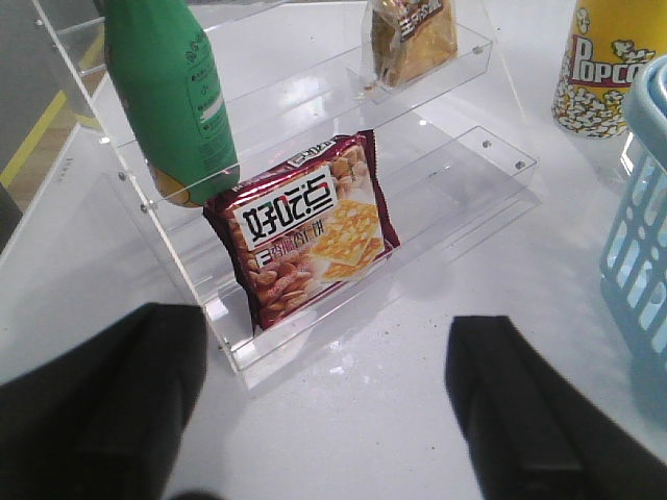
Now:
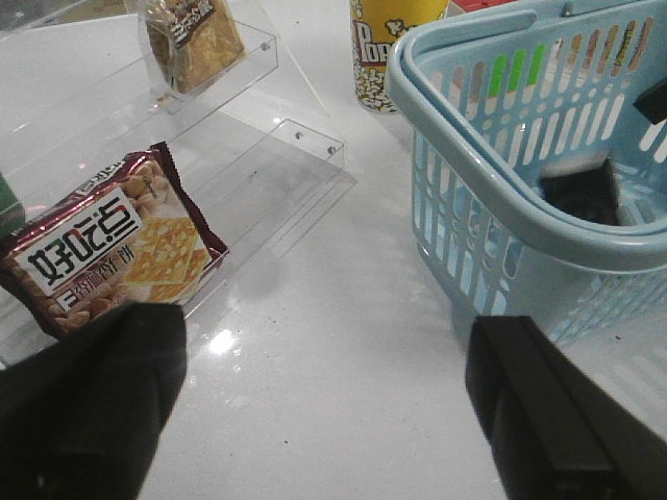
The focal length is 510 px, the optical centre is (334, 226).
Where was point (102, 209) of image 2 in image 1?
[309, 183]
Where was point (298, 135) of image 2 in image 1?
[486, 144]
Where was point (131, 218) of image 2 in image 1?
[330, 196]
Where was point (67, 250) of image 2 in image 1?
[274, 213]
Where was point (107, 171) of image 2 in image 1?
[318, 148]
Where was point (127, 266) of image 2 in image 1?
[316, 239]
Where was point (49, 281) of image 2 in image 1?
[254, 238]
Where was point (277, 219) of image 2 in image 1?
[450, 224]
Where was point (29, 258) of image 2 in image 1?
[244, 214]
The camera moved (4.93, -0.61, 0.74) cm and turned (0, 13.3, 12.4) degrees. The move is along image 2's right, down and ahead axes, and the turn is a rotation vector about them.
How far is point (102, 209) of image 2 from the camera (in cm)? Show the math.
Match in image 1: (309, 183)
Lens distortion: small
Without the rotation = (309, 183) rotated by (0, -13.3, -12.4) degrees = (178, 201)
Parallax in x = 178 − 102 = 76 px
Pixels from centre = 178 − 334 = -156 px
Depth = (focal length × move right − pixels from centre × move ahead) / parallax = (510 × 4.93 − (-156) × 0.74) / 76 = (2514.3 − (-115.44)) / 76 = 2629.74 / 76 = 34.6 cm
